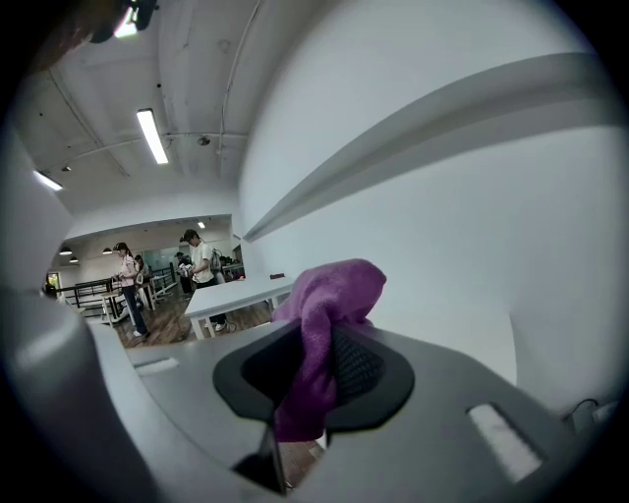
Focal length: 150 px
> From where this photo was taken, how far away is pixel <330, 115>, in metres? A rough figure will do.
0.59 m
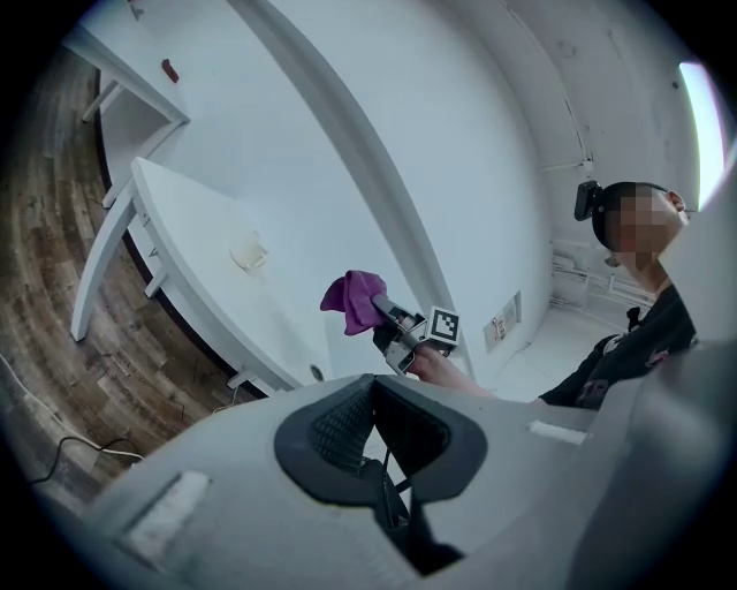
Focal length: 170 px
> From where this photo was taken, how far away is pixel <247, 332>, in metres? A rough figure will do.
0.31 m
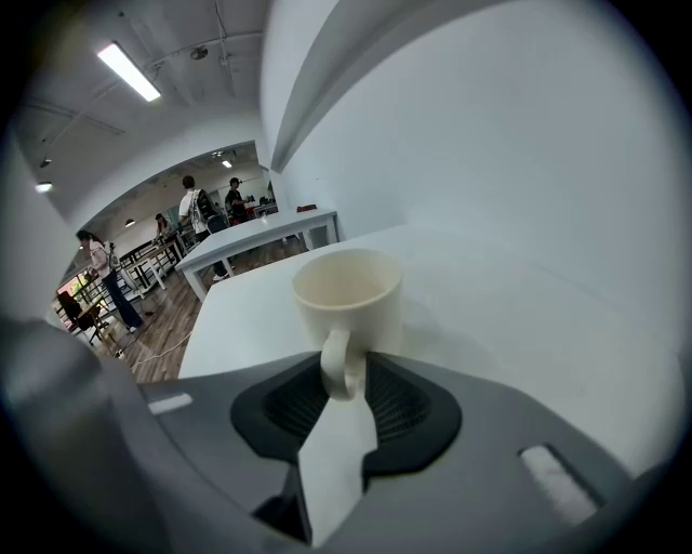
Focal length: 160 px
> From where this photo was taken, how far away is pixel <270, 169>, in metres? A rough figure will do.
2.34 m
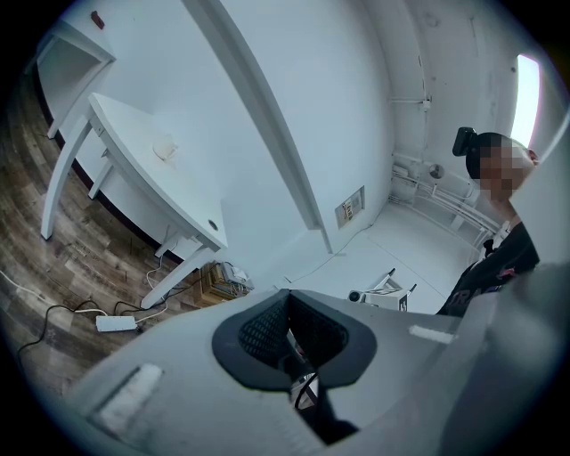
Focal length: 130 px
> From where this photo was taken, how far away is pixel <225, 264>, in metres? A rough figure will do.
1.21 m
